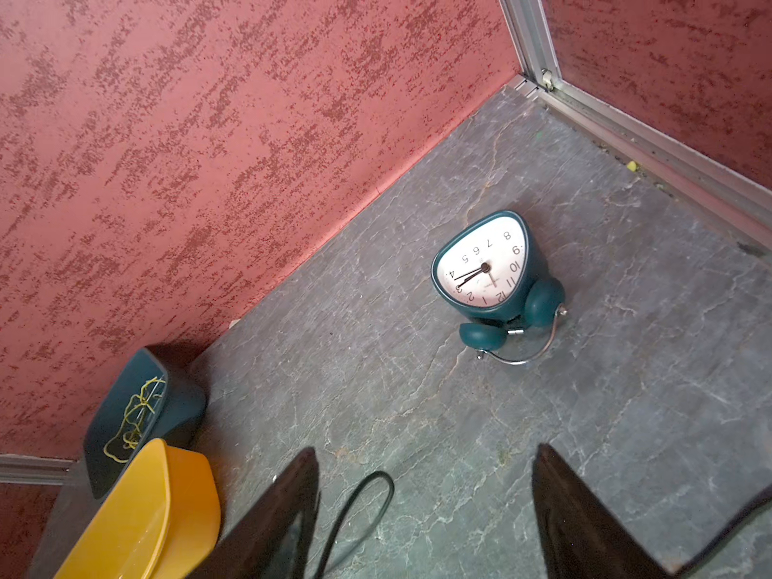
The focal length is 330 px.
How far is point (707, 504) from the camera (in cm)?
17.0
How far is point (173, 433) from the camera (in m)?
0.45
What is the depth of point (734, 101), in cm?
24.0
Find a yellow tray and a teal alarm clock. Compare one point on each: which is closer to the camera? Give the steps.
Yellow tray: at (151, 511), depth: about 42.6 cm
Teal alarm clock: at (492, 278), depth: about 24.7 cm
Comparison: 24.7 < 42.6
Closer to the camera: teal alarm clock
